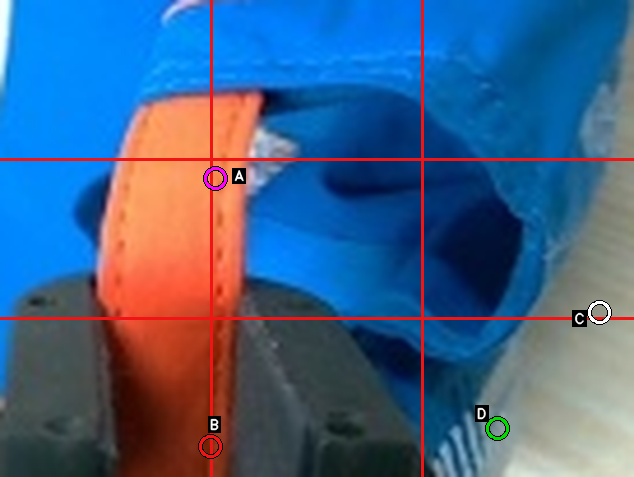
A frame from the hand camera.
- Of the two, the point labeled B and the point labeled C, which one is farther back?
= point labeled C
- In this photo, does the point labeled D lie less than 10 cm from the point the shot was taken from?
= No.
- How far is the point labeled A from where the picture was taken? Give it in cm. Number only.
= 11.3
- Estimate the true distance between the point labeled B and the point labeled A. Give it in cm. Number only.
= 3.0
